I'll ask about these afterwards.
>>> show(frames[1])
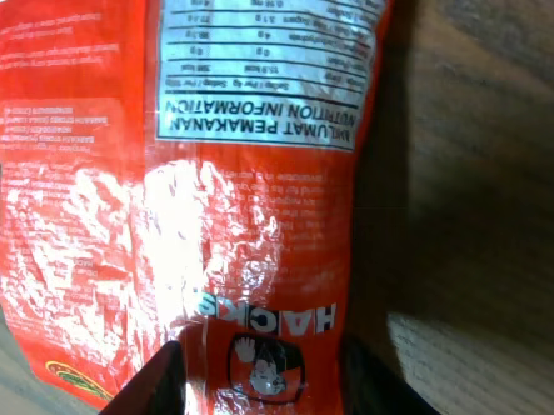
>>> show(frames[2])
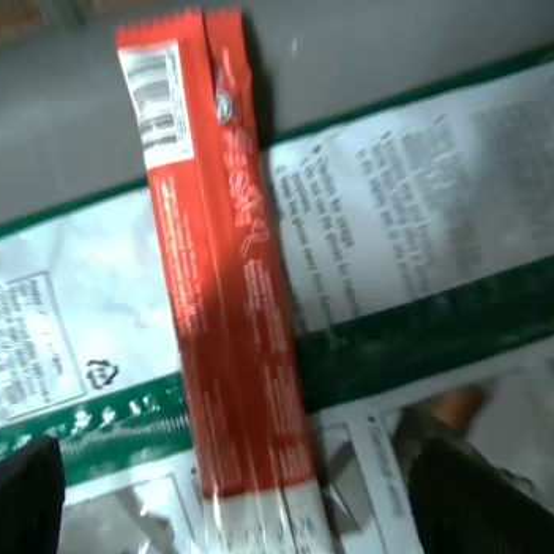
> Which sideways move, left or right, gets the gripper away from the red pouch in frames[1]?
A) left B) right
B
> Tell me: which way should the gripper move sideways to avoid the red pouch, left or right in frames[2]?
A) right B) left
A
